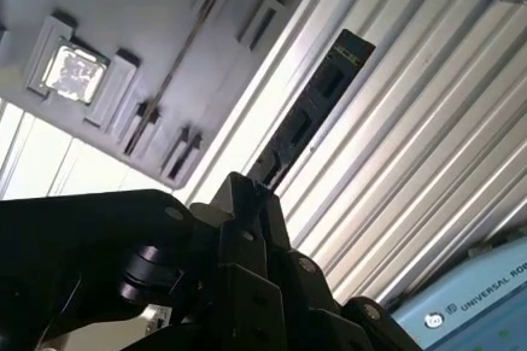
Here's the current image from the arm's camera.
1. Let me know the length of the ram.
That's around 51 mm.
